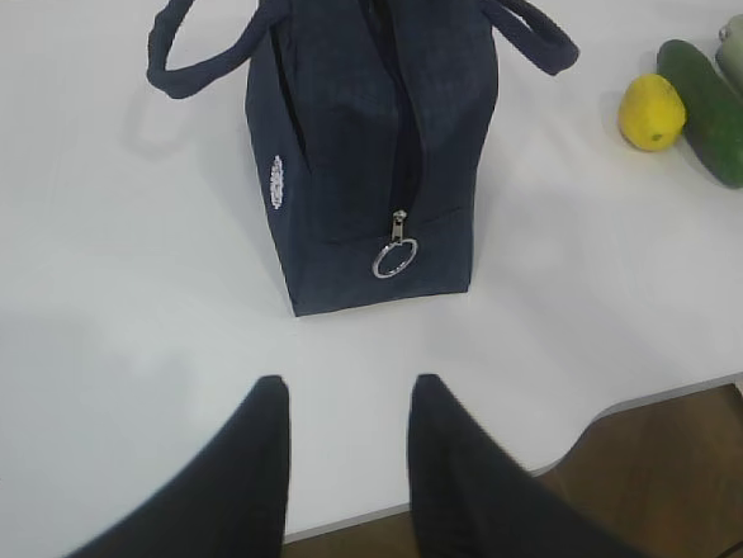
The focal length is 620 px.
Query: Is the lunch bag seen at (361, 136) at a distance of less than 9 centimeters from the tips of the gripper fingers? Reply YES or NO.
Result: NO
